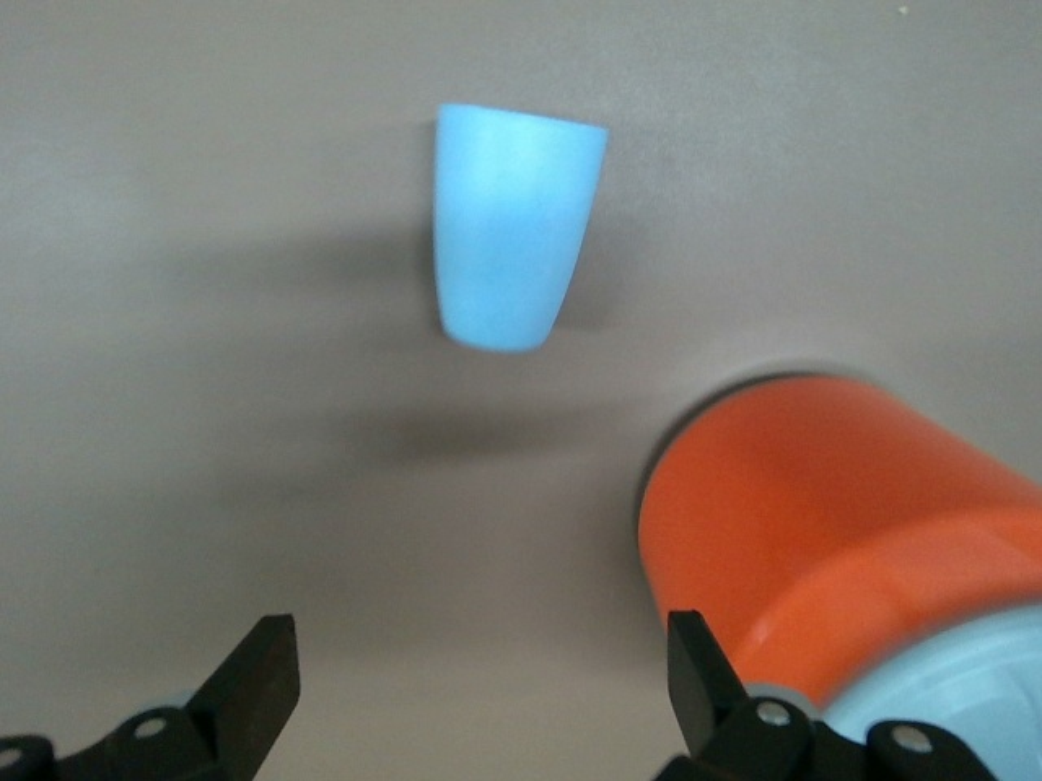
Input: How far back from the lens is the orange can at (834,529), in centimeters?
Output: Close to 22.3 cm.
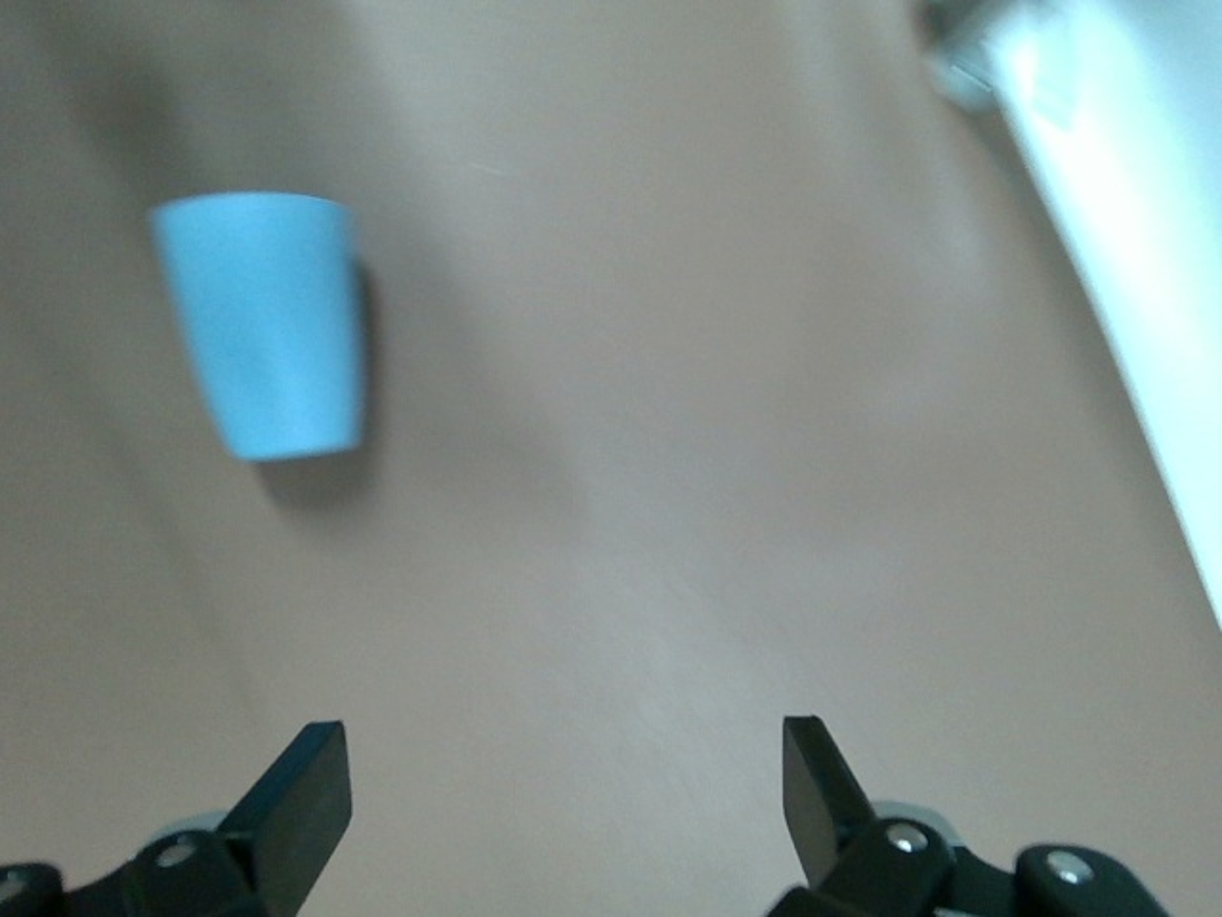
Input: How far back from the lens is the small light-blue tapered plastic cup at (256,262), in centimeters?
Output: Close to 30.6 cm.
